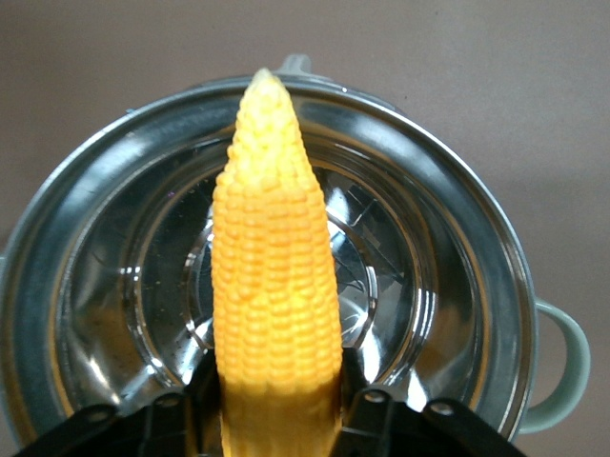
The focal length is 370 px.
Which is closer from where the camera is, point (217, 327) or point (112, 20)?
point (217, 327)

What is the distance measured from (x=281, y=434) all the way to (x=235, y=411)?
0.060ft

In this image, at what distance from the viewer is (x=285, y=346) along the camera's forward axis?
0.127m

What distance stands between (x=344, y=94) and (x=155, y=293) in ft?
0.528

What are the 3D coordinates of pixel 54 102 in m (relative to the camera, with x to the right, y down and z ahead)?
(-0.186, -0.094, 0.269)

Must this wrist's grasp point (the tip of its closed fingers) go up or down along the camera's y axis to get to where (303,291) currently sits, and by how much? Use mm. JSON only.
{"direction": "up", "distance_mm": 38}

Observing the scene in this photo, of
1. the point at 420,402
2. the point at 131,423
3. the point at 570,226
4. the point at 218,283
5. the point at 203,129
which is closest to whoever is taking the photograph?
the point at 131,423

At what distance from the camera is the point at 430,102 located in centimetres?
27.2

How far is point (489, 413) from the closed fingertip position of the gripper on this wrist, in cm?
9.7

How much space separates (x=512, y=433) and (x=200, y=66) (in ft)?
0.945

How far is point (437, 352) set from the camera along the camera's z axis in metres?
0.204

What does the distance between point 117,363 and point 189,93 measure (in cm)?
14.8

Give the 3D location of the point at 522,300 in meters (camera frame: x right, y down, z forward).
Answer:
(0.093, 0.031, 0.159)

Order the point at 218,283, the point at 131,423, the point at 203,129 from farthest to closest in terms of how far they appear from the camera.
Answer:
the point at 203,129 > the point at 218,283 > the point at 131,423

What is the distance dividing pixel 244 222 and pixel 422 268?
13.2cm

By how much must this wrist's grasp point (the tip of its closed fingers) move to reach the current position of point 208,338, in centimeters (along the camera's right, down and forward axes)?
(-5.4, 1.1, 7.5)

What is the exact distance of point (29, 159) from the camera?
0.904ft

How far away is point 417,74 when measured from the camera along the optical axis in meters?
0.269

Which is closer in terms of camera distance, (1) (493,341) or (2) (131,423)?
(2) (131,423)

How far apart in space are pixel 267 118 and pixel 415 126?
2.49 inches

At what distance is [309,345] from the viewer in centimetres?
12.9

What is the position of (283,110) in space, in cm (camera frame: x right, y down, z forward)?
(-0.8, -4.0, 12.5)

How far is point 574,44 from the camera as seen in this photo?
0.268m

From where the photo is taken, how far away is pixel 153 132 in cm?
14.9

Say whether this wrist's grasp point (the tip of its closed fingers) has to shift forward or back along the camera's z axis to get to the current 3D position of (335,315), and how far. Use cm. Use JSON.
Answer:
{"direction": "back", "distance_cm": 2.7}

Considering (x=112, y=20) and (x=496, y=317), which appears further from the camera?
(x=112, y=20)

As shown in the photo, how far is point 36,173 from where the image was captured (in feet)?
0.911
